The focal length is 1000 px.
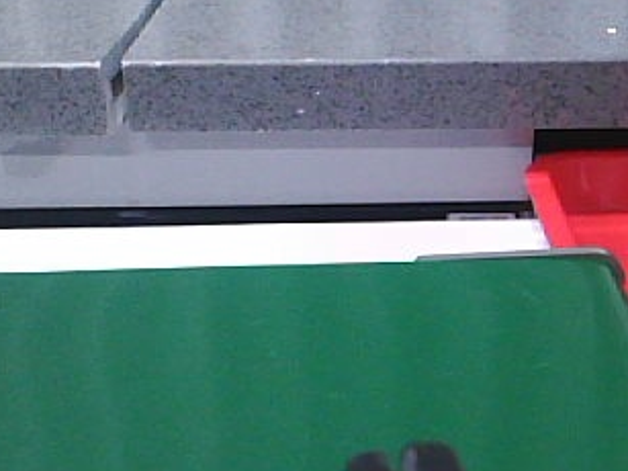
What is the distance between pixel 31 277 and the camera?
0.380 metres

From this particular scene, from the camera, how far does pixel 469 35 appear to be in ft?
1.793

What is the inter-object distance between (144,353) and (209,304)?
3.4 centimetres

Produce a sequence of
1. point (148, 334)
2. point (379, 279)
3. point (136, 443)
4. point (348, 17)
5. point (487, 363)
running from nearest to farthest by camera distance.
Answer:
point (136, 443) < point (487, 363) < point (148, 334) < point (379, 279) < point (348, 17)

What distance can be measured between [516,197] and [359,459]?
0.467 metres

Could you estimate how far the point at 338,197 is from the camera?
566 millimetres

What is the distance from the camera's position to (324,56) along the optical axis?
523mm

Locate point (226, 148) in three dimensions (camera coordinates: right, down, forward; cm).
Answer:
(-4.7, -4.7, 55.1)

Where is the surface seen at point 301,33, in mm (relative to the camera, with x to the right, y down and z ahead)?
(-6, -111, 558)

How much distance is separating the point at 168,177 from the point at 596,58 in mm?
237

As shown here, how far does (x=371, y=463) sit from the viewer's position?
4.20 inches

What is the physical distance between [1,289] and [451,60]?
25.3 cm

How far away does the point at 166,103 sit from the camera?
529 mm

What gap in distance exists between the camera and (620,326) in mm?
336

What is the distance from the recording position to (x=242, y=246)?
1.790ft

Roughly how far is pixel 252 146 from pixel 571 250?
8.73 inches

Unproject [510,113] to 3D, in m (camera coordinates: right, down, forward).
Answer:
(0.103, -0.064, 0.522)

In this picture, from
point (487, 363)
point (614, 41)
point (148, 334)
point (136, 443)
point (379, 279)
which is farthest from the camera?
point (614, 41)

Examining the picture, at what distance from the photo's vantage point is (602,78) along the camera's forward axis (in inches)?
20.07

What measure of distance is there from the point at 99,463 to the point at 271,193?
29.5 centimetres

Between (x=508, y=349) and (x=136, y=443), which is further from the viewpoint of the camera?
(x=508, y=349)

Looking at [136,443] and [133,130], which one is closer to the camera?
[136,443]

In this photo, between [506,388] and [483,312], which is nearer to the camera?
[506,388]
